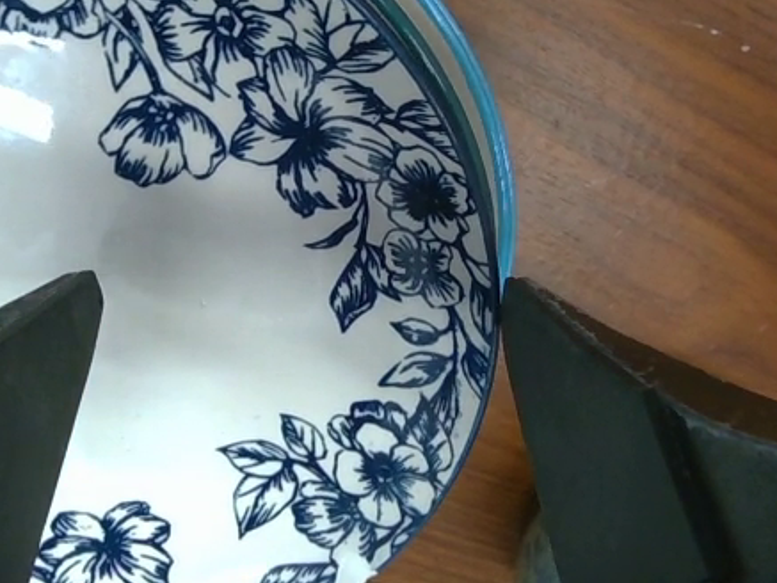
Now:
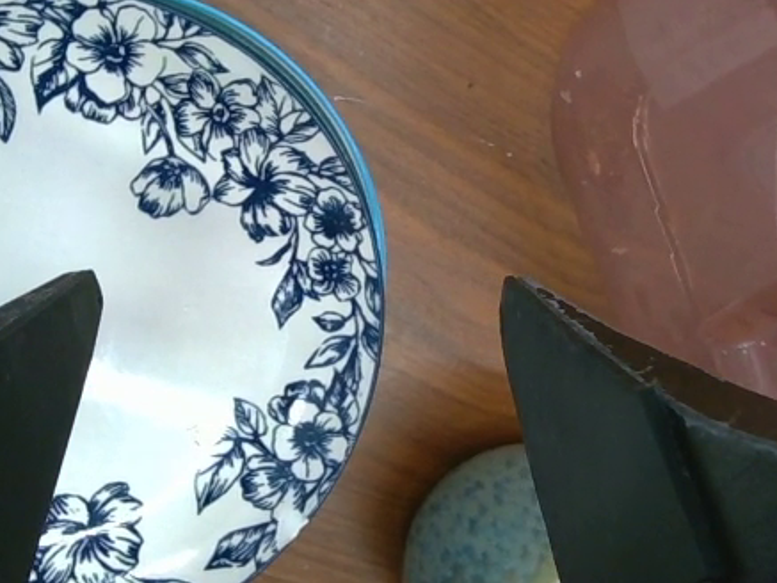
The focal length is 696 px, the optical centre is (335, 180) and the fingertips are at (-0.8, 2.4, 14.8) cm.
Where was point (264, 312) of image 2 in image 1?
[319, 308]
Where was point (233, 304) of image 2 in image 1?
[273, 297]
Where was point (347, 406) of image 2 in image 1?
[437, 445]
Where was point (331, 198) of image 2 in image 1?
[419, 162]
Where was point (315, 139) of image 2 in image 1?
[389, 70]
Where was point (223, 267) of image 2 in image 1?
[253, 250]
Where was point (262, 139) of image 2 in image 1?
[301, 65]
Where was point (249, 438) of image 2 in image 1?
[303, 460]
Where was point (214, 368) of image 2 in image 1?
[250, 376]
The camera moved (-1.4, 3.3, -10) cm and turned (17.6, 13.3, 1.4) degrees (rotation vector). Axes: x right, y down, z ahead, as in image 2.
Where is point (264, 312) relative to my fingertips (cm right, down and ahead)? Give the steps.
Same point in image 1: (319, 308)
Lens distortion: small
Corrected for the turn = (319, 308) rotated by (-17.6, -13.3, -1.4) degrees = (147, 563)
Disparity in y = 563 − 312 = 251 px
Pixels from centre = 563 − 180 = 383 px
Depth = (focal length × move down − pixels from centre × move ahead) ÷ disparity = (696 × 3.3 − 383 × (-10)) ÷ 251 = (2296.8 − (-3830)) ÷ 251 = 6126.8 ÷ 251 = 24.4 cm
Right of the camera = (x − centre x) × depth ÷ focal length = (264 − 335) × 24.4 ÷ 696 = -2.5 cm
Down from the camera = (y − centre y) × depth ÷ focal length = (312 − 180) × 24.4 ÷ 696 = 4.6 cm
Offset = (right, down, depth) − fingertips = (-2.5, 4.6, 24.4) − (-0.8, 2.4, 14.8) = (-1.7, 2.2, 9.6) cm
Between the fingers? no
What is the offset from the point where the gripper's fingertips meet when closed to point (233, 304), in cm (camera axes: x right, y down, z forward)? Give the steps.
Same point in image 1: (273, 297)
Lens distortion: small
Corrected for the turn = (273, 297) rotated by (-17.6, -13.3, -1.4) degrees = (92, 555)
Disparity in y = 555 − 304 = 251 px
Pixels from centre = 555 − 180 = 375 px
Depth = (focal length × move down − pixels from centre × move ahead) ÷ disparity = (696 × 3.3 − 375 × (-10)) ÷ 251 = (2296.8 − (-3750)) ÷ 251 = 6046.8 ÷ 251 = 24.1 cm
Right of the camera = (x − centre x) × depth ÷ focal length = (233 − 335) × 24.1 ÷ 696 = -3.5 cm
Down from the camera = (y − centre y) × depth ÷ focal length = (304 − 180) × 24.1 ÷ 696 = 4.3 cm
Offset = (right, down, depth) − fingertips = (-3.5, 4.3, 24.1) − (-0.8, 2.4, 14.8) = (-2.7, 1.9, 9.3) cm
Between the fingers? no
